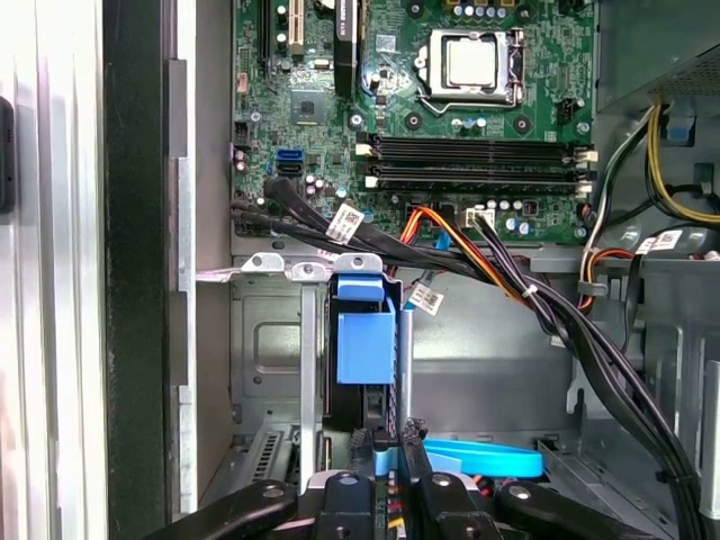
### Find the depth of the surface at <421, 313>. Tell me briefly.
Close to 32 cm.

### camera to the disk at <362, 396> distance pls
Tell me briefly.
Estimated at 17 cm.

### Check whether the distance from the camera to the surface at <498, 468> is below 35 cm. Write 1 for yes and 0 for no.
1

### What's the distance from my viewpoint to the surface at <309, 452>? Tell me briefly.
Roughly 17 cm from the viewpoint.

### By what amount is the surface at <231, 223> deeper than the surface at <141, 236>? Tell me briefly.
Looks like 16 cm.

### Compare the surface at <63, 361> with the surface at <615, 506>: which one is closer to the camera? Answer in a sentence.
The surface at <615, 506> is closest.

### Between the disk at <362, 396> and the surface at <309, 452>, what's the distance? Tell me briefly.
3 cm

